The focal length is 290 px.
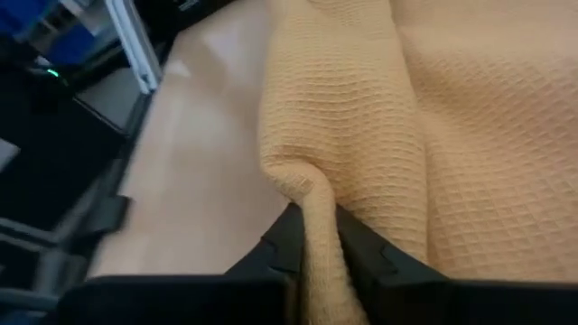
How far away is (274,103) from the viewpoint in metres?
0.109

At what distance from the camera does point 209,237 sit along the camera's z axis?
117 millimetres

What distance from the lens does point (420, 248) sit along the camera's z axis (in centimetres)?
8.9

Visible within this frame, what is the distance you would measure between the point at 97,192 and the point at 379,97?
0.533 ft

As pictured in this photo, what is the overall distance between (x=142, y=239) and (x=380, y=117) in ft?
0.381

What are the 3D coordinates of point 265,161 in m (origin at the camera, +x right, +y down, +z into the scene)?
(-0.009, -0.001, 0.102)

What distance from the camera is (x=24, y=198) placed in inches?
7.40

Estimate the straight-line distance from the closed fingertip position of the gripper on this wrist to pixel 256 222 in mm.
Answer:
24

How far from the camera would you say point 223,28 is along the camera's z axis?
0.667ft

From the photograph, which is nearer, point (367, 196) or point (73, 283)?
point (367, 196)

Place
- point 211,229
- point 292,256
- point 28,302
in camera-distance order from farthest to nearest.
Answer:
point 28,302 → point 211,229 → point 292,256

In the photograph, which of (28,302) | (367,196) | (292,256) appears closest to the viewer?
(292,256)

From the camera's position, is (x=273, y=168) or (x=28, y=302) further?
(x=28, y=302)

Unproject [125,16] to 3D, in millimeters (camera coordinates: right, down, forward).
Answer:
(-154, -138, 270)

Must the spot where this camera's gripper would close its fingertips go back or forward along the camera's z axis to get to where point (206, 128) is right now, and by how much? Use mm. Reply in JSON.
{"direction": "forward", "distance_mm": 45}

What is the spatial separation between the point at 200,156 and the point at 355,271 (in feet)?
0.330

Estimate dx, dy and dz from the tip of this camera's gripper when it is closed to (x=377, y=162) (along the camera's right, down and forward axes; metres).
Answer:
(0.019, -0.019, -0.010)

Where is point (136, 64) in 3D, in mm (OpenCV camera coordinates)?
(-126, -82, 238)

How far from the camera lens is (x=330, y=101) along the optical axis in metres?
0.108

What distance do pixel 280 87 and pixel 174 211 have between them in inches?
2.92

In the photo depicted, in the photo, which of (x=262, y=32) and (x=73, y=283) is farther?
(x=262, y=32)

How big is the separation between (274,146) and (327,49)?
4.8 cm

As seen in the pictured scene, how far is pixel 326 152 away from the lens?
0.338ft

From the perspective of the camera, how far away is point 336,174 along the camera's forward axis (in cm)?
10.2

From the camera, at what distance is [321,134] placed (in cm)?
10.4

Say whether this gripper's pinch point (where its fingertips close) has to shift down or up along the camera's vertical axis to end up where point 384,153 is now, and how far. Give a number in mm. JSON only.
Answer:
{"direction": "up", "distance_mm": 22}

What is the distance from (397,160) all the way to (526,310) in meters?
0.066
